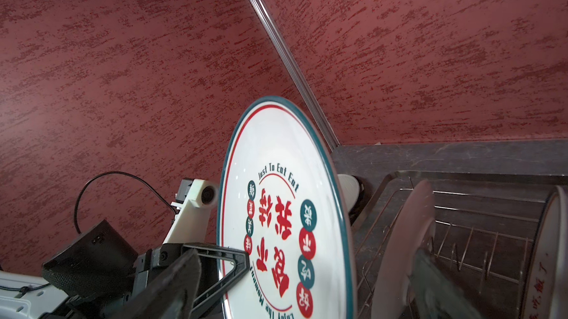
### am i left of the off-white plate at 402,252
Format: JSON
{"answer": true}

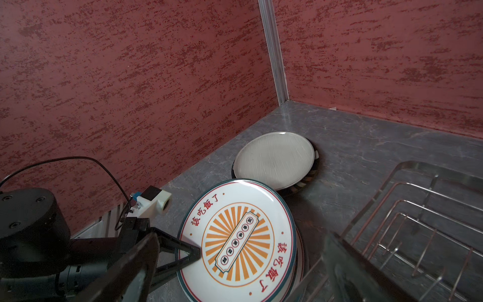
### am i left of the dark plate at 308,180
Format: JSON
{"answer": true}

